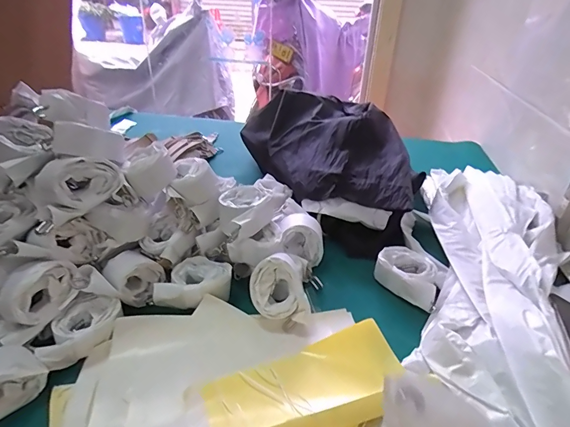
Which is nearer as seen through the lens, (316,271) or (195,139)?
(316,271)

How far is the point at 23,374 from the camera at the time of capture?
1.437ft

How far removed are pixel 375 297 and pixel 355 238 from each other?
0.512ft

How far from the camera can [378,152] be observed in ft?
2.766

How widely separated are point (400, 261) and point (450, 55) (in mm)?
1940

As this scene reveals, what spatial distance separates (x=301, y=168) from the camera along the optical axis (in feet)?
2.764

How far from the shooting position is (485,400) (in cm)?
43.5

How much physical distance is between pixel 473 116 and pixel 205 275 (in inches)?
51.18

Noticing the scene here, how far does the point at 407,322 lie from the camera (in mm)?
603

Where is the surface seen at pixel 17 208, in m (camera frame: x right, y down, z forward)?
(-0.381, -0.008, 0.537)

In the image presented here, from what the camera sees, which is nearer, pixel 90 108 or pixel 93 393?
pixel 93 393

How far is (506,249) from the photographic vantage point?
0.652 m

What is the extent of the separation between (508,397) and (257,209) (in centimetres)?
41.5

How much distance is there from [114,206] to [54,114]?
0.149 m

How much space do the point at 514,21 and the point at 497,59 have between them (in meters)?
0.128

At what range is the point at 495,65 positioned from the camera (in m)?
1.389

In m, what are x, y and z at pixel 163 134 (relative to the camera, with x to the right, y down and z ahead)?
(-0.424, -0.274, 1.310)

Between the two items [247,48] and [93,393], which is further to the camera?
[247,48]

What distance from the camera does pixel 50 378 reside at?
478 mm

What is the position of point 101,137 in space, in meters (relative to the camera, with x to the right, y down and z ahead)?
(-0.271, -0.112, 0.556)

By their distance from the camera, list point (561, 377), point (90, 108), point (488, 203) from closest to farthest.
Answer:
point (561, 377), point (90, 108), point (488, 203)

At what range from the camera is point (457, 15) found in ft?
6.629

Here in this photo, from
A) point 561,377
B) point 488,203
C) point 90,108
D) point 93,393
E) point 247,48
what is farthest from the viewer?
point 247,48
